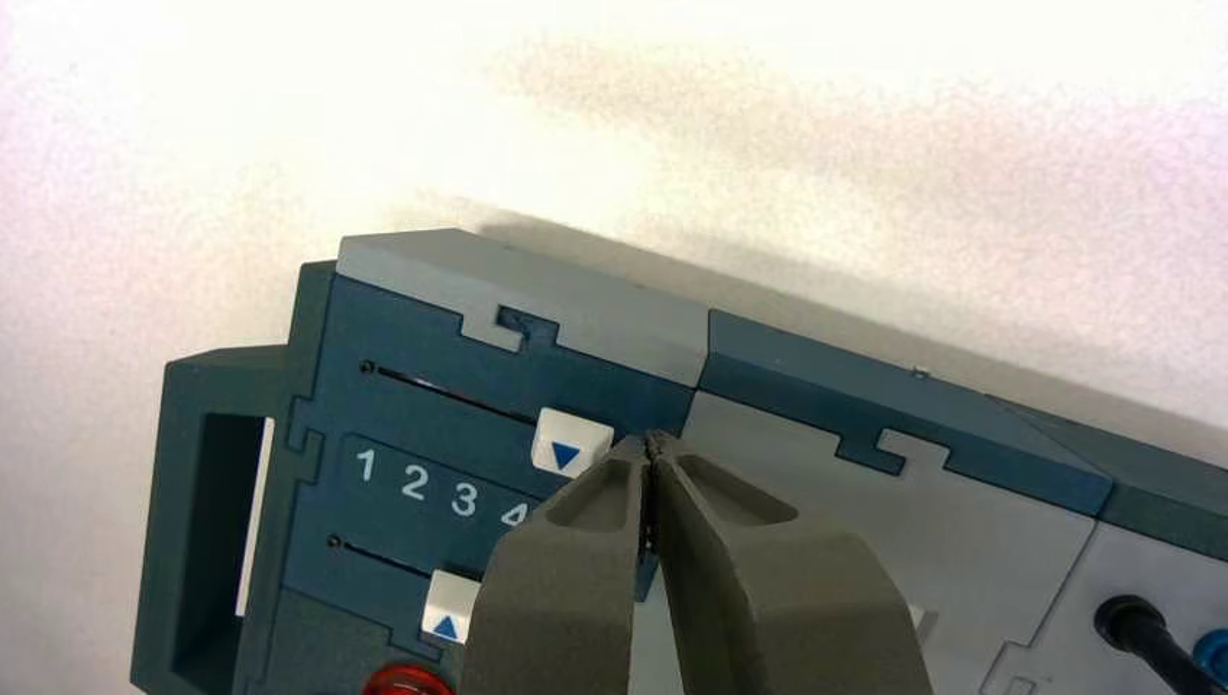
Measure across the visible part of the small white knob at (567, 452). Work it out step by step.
True size: about 1.4 cm
Opposite edges: (561, 474), (578, 417)
Size in pixels = sqrt((578 - 561)^2 + (474 - 417)^2) = 59 px
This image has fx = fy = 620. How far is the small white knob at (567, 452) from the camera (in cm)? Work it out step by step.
Distance = focal length * true size / size in pixels = 620 * 1.4 / 59 = 14.7 cm
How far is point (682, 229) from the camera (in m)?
0.227
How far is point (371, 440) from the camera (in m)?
0.167
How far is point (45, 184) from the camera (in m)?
0.266
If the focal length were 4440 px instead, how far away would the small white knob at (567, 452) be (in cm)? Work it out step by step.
Distance = focal length * true size / size in pixels = 4440 * 1.4 / 59 = 105.4 cm
